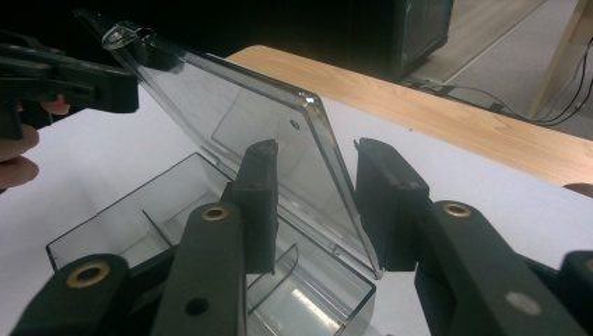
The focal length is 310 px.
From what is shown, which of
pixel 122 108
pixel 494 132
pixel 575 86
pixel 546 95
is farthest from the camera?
pixel 575 86

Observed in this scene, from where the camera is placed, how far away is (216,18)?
0.821m

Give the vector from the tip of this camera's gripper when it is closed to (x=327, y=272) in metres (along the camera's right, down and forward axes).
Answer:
(0.013, 0.066, 0.098)

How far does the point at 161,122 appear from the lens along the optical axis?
38.9cm

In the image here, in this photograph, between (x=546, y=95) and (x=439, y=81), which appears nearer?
(x=546, y=95)

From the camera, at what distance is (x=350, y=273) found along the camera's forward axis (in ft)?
0.538

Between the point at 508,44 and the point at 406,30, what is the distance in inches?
32.71

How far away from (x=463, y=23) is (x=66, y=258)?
258.8cm

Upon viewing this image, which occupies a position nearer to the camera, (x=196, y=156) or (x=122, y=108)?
(x=122, y=108)

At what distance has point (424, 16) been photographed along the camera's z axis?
155.2 cm

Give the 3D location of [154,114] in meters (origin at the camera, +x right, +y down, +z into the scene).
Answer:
(-0.190, -0.072, 0.407)

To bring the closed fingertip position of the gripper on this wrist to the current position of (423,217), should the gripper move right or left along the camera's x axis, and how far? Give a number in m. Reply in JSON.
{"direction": "right", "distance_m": 0.022}

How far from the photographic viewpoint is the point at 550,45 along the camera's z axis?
1.732 m

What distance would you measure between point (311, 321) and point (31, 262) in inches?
9.52

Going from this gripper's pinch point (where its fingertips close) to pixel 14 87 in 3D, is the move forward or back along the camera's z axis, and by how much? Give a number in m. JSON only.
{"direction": "forward", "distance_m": 0.051}

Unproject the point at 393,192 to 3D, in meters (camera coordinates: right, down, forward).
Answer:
(0.024, 0.006, 0.074)

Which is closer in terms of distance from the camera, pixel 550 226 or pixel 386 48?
pixel 550 226

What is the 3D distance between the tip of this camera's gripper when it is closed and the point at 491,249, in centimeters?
6.3

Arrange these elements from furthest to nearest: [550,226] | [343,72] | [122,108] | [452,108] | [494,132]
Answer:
1. [343,72]
2. [452,108]
3. [494,132]
4. [550,226]
5. [122,108]

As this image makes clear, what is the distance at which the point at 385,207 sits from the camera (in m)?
0.078

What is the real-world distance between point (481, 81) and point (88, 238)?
1819mm

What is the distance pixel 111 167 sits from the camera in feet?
1.100

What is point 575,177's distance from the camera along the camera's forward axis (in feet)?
0.862

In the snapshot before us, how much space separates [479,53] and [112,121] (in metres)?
2.007

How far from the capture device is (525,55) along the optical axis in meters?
1.697

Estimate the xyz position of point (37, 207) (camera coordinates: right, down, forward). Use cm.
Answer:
(-26.0, 4.0, 30.3)

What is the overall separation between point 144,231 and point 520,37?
2.370 m
